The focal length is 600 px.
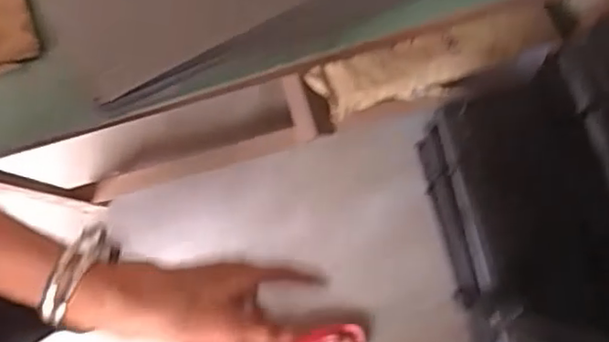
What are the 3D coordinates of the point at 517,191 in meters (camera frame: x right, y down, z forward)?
(0.296, 0.028, 0.828)

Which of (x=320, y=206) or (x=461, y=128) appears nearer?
(x=461, y=128)

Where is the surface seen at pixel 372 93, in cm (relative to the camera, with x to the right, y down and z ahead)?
(12.4, -14.0, 107.9)

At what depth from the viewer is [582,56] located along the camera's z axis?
83.7 cm

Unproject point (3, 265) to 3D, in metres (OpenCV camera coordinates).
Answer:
(-0.169, 0.053, 0.349)

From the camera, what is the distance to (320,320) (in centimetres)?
120.1

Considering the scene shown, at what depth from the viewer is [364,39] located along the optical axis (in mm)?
653

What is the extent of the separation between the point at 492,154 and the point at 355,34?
317 millimetres

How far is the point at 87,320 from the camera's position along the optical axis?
367 millimetres

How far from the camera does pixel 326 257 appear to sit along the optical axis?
119.9 cm

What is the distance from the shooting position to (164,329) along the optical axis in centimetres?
37.6

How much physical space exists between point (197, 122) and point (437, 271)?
558 millimetres

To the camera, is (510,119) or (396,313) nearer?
(510,119)

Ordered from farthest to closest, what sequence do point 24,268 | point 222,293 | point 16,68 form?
point 16,68
point 222,293
point 24,268

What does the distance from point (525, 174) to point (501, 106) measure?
10.5 centimetres

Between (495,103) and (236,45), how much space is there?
0.421 metres

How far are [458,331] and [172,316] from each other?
0.885 m

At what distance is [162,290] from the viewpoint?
37.0 centimetres

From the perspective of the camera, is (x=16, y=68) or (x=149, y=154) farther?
(x=149, y=154)

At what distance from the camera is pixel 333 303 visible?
1.201 m

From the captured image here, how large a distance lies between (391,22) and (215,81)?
0.202m

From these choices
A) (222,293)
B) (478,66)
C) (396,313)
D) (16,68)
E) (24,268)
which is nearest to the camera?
(24,268)

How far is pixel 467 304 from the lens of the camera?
3.131 ft
